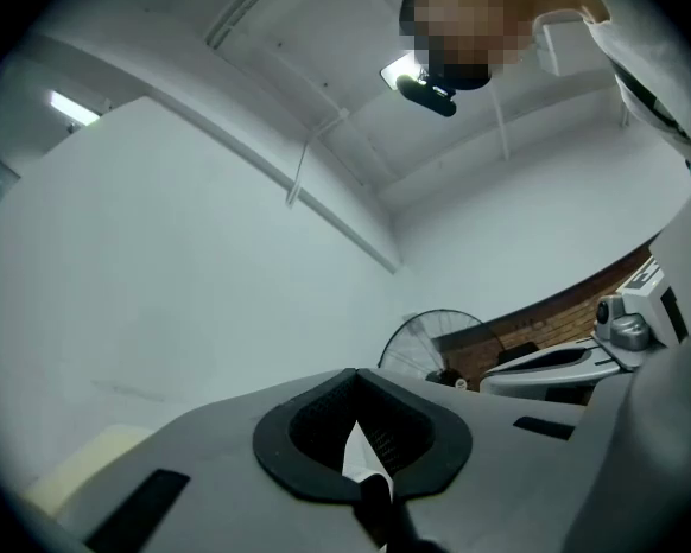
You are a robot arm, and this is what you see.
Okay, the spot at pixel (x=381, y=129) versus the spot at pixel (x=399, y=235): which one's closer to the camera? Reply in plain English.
The spot at pixel (x=381, y=129) is closer to the camera.
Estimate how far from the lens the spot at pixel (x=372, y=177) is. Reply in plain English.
It's about 2.0 m away.
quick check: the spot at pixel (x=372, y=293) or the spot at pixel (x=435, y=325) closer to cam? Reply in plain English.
the spot at pixel (x=435, y=325)
